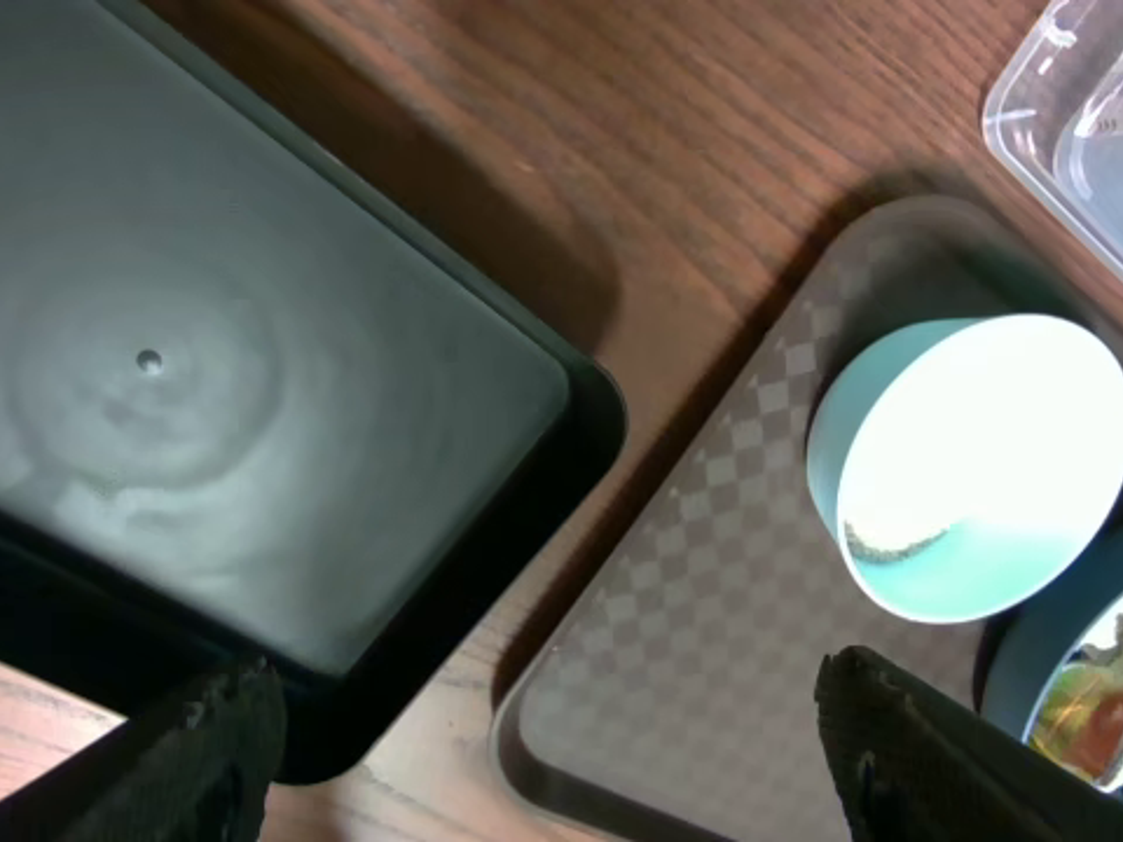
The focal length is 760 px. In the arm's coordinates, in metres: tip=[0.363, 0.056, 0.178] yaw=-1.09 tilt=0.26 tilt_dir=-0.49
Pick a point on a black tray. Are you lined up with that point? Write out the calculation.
Black tray: at (197, 433)
Spot straight below the gripper: (430, 358)
Error right in the picture ≈ -0.080 m
Error up in the picture ≈ -0.025 m
Picture right, in the arm's axes = (cos(yaw), sin(yaw)) = (cos(-1.09), sin(-1.09)) = (0.462, -0.887)
Picture up, in the arm's axes = (-sin(yaw), cos(yaw)) = (0.887, 0.462)
Move = error right × picture right + error up × picture up = -0.080 × (0.462, -0.887) + (-0.025) × (0.887, 0.462) = (-0.059, 0.059) m
New position = tip + move = (0.363, 0.056) + (-0.059, 0.059) = (0.304, 0.115) m
Length of the move = √((-0.059)² + 0.059²) = 0.083 m
Lined up (within 0.02 m)? 0.083 ≥ 0.02, so no
